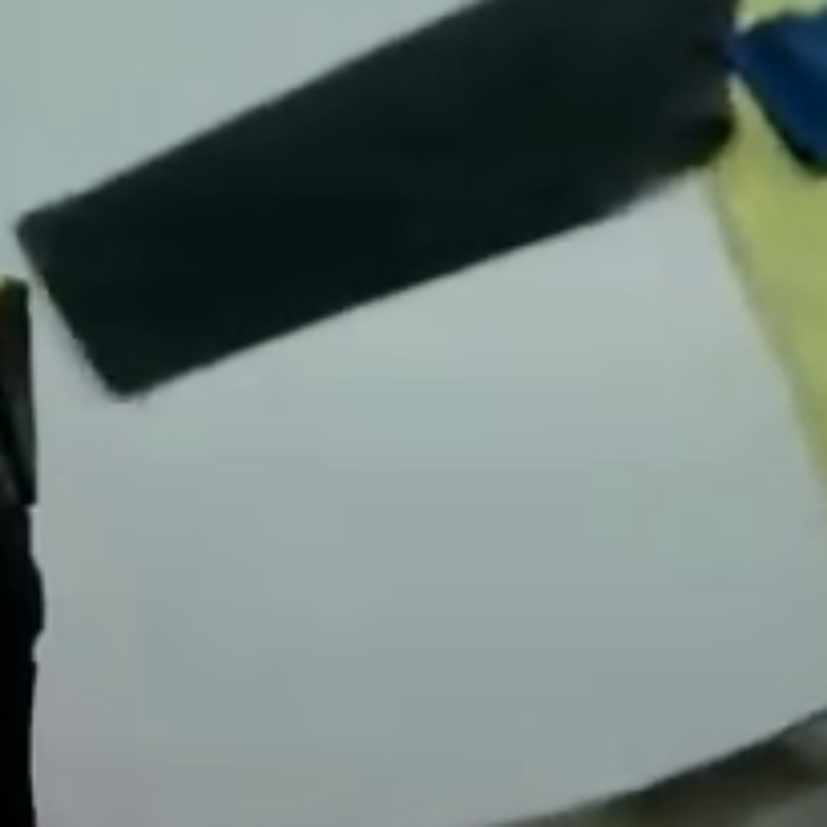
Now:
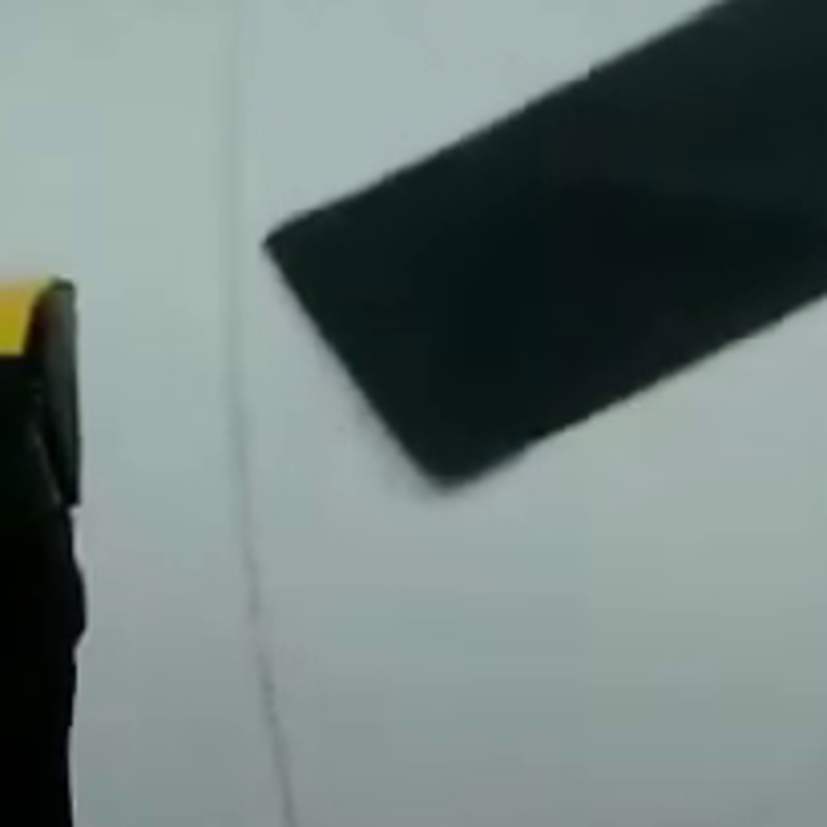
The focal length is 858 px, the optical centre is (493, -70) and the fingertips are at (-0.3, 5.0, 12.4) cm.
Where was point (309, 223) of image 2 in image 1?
[48, 214]
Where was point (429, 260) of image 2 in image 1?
[132, 238]
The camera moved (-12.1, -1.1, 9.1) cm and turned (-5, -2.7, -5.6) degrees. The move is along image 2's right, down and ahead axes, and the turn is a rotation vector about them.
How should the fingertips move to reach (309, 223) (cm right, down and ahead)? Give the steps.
In image 1: (48, 214)
Lens distortion: too large to triangulate
Estimated depth ≈ 22.9 cm
Right of the camera ≈ -5.2 cm
Down from the camera ≈ 8.3 cm
Offset = (right, down, depth) − fingertips = (-5.2, 8.3, 22.9) − (-0.3, 5.0, 12.4) = (-4.9, 3.3, 10.5) cm
Would closing now pinch that exact spot? no
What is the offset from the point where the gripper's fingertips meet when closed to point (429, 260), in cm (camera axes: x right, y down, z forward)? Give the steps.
In image 1: (132, 238)
Lens distortion: too large to triangulate
Estimated depth ≈ 22.9 cm
Right of the camera ≈ -1.8 cm
Down from the camera ≈ 9.3 cm
Offset = (right, down, depth) − fingertips = (-1.8, 9.3, 22.9) − (-0.3, 5.0, 12.4) = (-1.5, 4.3, 10.5) cm
Would closing now pinch that exact spot? no
